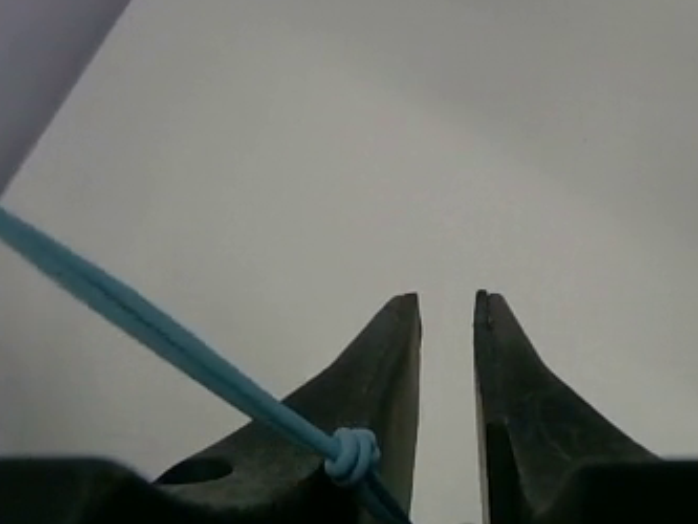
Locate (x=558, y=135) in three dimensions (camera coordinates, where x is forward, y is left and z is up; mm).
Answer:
(324, -84, 51)

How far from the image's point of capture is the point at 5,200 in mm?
637

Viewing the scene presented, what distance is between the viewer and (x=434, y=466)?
313mm

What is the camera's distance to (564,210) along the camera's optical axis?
1.019 feet

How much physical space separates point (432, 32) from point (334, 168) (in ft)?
0.268

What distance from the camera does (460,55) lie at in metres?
0.378

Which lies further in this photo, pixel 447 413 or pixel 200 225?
pixel 200 225

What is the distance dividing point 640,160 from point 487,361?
213 millimetres

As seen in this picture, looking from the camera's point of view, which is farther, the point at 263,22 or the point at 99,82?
the point at 99,82

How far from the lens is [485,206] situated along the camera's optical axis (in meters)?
0.338

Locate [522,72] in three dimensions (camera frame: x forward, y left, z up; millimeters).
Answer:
(349, -75, 82)

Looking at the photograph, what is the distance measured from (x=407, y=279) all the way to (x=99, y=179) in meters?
0.281

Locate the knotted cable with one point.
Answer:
(57, 260)

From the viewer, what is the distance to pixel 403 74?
0.399 m

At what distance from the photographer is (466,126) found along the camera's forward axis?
1.179ft

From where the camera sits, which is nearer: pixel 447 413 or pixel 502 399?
pixel 502 399

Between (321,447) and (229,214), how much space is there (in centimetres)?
37.4

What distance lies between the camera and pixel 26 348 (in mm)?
539
